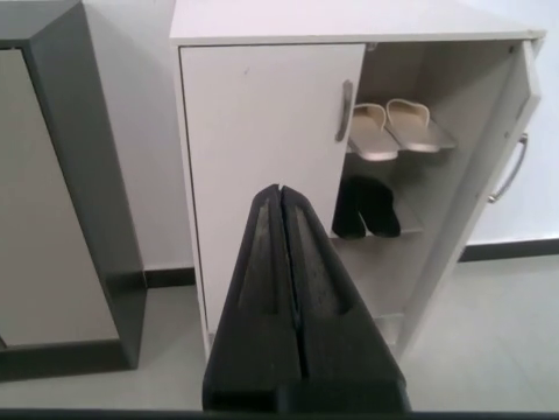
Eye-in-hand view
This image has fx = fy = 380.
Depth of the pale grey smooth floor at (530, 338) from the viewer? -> 48.0 inches
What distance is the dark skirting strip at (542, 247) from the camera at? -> 57.3 inches
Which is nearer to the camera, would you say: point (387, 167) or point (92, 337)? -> Point (92, 337)
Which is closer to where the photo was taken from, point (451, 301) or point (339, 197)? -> Point (339, 197)
